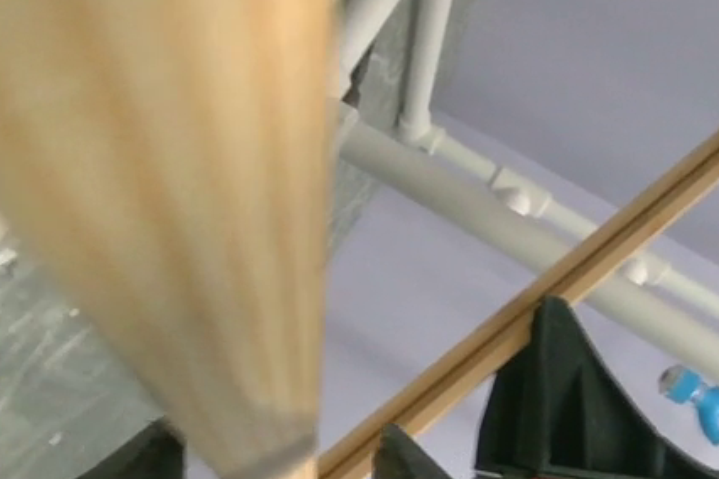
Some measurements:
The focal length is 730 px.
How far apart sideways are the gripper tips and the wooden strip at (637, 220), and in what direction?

Centering the tool tip on the wooden strip at (637, 220) calls for a sideways translation of 6.2 inches right.

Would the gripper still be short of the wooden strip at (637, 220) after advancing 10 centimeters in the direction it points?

yes

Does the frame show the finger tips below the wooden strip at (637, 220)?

Yes.

